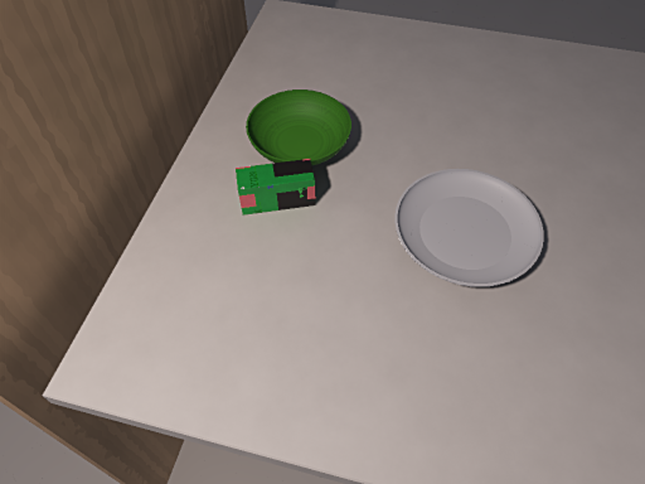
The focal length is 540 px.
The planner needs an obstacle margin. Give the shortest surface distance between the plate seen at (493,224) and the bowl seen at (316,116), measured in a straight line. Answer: 11.6cm
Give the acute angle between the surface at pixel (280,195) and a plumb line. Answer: 0 deg
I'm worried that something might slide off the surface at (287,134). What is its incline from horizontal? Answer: 1 deg
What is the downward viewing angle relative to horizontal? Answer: 55 deg
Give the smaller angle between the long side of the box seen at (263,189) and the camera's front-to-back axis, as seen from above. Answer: 81 deg
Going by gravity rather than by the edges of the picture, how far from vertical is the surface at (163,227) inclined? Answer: 90 deg
